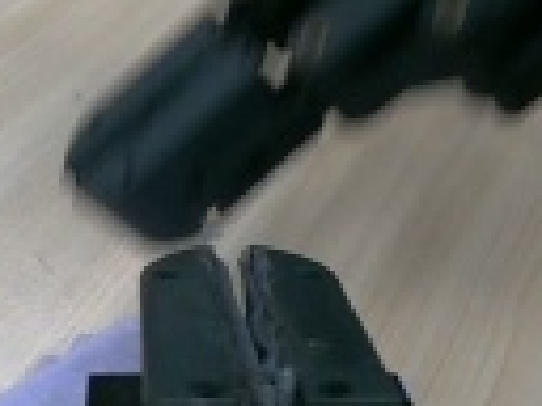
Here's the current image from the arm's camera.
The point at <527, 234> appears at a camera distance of 25 centimeters.
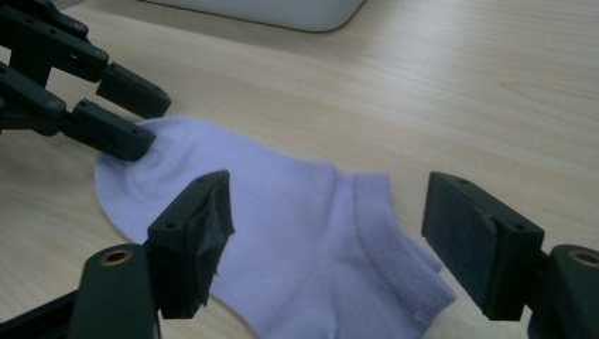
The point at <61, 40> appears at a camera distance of 18 centimeters.
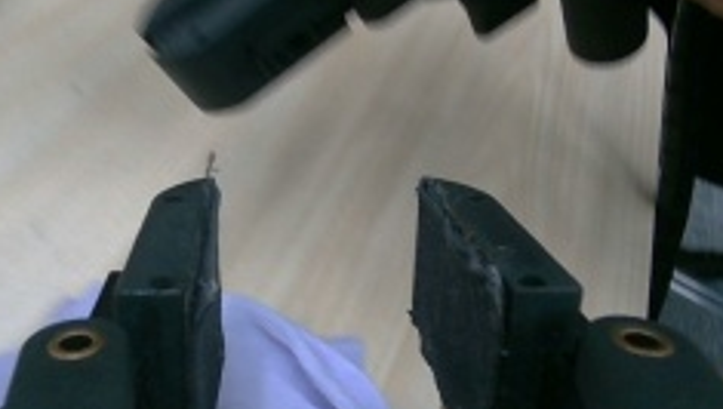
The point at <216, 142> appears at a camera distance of 21 centimeters.
